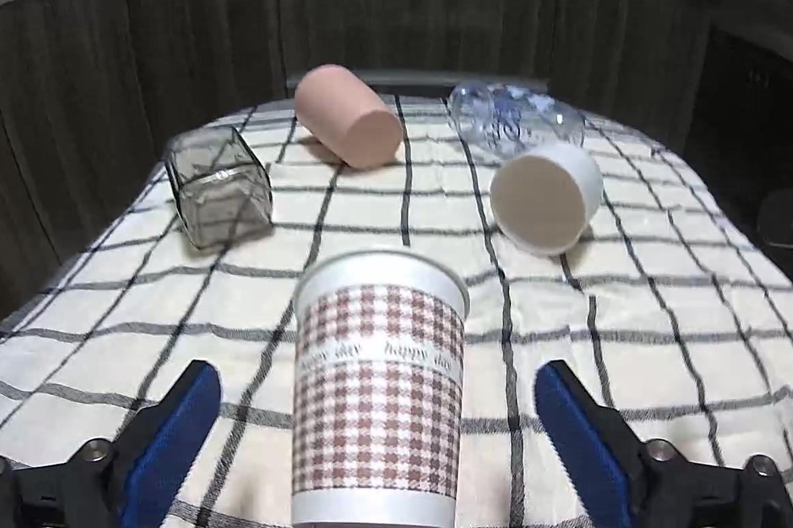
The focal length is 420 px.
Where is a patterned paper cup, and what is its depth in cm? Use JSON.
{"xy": [380, 345], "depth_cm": 12.7}
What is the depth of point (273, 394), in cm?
18.1
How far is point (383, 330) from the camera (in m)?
0.130
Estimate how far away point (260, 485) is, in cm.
14.4
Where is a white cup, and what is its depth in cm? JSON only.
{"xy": [545, 192], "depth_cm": 24.2}
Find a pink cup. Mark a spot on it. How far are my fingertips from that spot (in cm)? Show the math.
Where the fingertips would meet: pixel (376, 359), depth: about 13.1 cm
Pink cup: pixel (338, 106), depth: about 34.4 cm
Forward = object depth - fingertip depth = 34.4 - 13.1 = 21.3 cm
Right of the fingertips: about -3.3 cm
Down from the fingertips: about -15.9 cm
Distance = sqrt(forward^2 + right^2 + down^2) = sqrt(21.3^2 + (-3.3)^2 + (-15.9)^2) = 26.8 cm
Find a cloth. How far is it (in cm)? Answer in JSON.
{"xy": [681, 330], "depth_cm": 20.1}
